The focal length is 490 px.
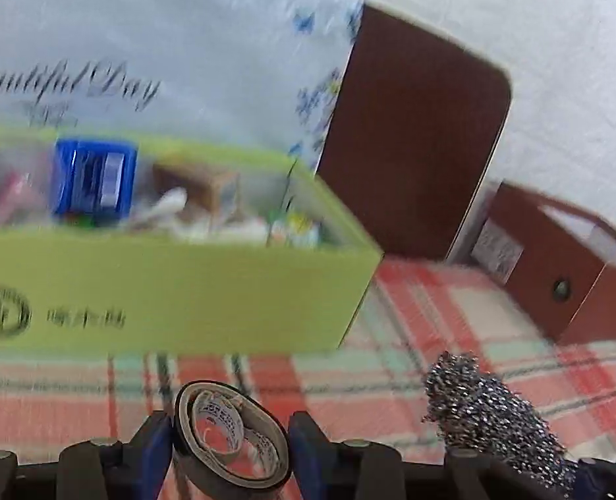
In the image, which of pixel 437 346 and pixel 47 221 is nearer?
pixel 47 221

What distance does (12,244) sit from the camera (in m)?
0.215

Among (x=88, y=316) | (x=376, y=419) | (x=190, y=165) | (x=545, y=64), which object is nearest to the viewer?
(x=88, y=316)

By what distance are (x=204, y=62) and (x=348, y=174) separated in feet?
0.586

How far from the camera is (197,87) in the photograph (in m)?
0.375

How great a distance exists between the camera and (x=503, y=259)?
1.873ft

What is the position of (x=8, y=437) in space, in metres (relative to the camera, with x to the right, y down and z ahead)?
(-0.155, 0.096, 0.207)

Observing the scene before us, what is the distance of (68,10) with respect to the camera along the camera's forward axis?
301mm

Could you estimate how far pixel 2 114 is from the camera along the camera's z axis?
12.52 inches

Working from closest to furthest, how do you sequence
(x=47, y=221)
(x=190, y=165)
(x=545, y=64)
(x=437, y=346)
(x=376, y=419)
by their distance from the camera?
(x=47, y=221)
(x=376, y=419)
(x=190, y=165)
(x=437, y=346)
(x=545, y=64)

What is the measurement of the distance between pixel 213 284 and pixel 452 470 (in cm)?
21.0

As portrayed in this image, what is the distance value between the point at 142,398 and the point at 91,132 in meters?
0.220

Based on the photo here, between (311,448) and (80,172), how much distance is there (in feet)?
0.884

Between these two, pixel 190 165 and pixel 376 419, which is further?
pixel 190 165

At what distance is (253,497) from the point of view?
11.9cm

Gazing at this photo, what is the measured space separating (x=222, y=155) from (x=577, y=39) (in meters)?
0.485

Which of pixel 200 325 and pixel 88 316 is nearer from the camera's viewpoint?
pixel 88 316

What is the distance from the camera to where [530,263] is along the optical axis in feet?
1.753

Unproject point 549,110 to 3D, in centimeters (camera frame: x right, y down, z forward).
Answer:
(32.0, -18.6, 56.8)

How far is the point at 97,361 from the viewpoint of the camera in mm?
274

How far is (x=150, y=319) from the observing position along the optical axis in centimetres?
27.7

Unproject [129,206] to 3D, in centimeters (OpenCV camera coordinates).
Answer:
(-12.6, -3.3, 33.2)

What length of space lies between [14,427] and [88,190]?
169mm
